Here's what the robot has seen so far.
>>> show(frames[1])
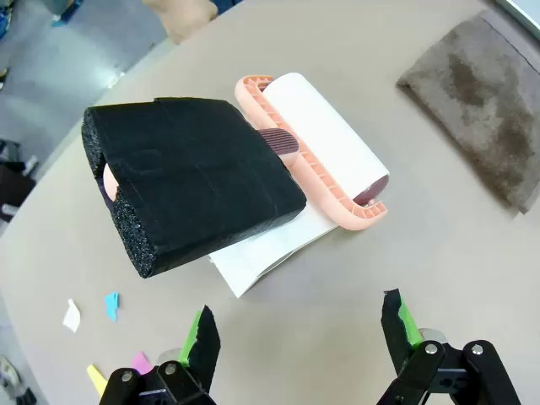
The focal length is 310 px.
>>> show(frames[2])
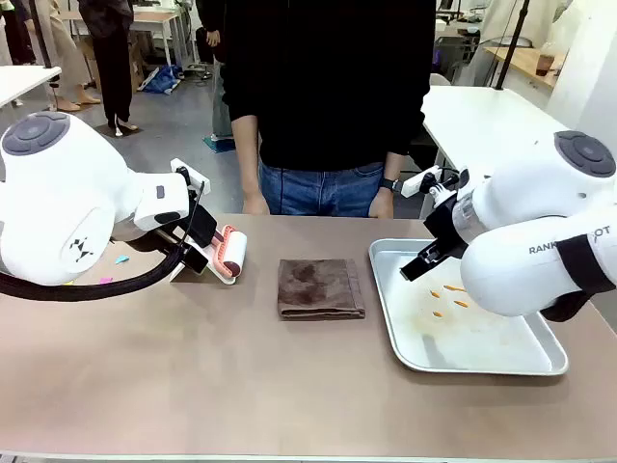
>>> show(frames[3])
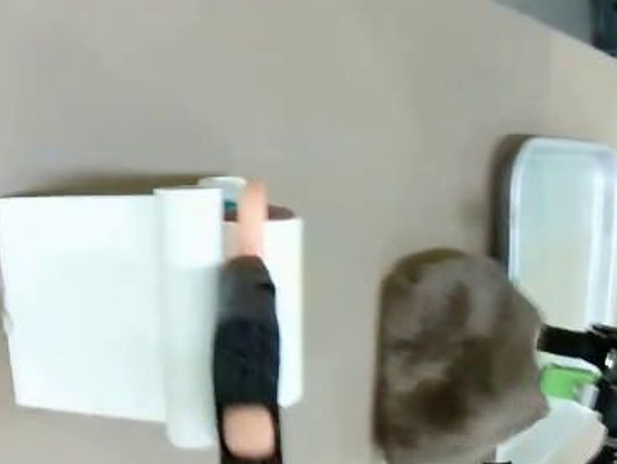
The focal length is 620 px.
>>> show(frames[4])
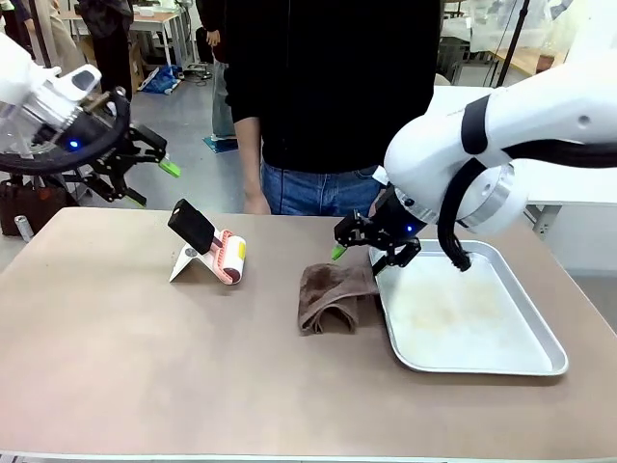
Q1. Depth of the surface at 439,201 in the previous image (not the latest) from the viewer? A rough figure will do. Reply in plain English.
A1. Looks like 49 cm.

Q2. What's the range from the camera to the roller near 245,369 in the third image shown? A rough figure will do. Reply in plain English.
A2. 18 cm or so.

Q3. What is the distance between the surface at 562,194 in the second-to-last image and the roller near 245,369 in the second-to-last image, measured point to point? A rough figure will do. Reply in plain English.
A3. approx 57 cm

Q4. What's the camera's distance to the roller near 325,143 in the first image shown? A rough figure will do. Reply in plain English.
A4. About 19 cm.

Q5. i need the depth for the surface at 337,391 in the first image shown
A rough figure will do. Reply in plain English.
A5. It's about 21 cm away.

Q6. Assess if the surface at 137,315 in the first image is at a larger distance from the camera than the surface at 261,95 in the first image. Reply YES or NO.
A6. YES

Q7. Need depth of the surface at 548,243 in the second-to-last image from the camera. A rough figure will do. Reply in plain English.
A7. 64 cm.

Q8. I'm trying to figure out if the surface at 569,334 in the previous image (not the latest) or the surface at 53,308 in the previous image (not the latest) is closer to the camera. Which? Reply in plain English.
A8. The surface at 53,308 in the previous image (not the latest).

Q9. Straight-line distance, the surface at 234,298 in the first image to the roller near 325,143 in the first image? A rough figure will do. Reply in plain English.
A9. It's about 14 cm.

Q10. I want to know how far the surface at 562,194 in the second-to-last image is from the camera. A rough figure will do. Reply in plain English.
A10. It's roughly 66 cm from the lens.

